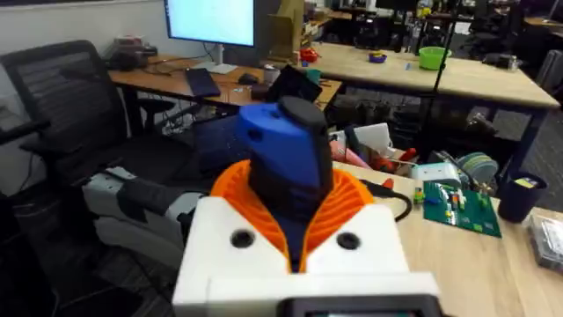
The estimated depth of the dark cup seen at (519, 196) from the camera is 71.3 cm.
